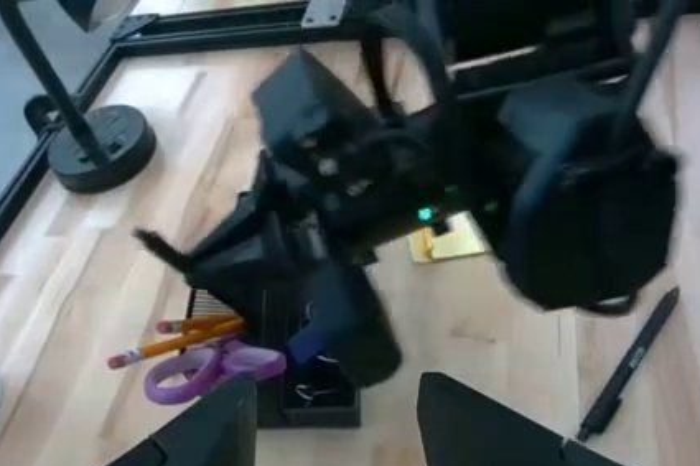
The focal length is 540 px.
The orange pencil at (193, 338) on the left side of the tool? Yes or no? yes
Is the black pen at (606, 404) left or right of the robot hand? right
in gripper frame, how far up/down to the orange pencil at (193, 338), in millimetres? 84 down
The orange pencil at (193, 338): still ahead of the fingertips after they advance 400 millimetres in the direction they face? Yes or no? no
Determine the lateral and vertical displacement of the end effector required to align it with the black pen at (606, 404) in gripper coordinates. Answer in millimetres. 203 right and 132 down
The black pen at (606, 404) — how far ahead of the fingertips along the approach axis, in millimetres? 218
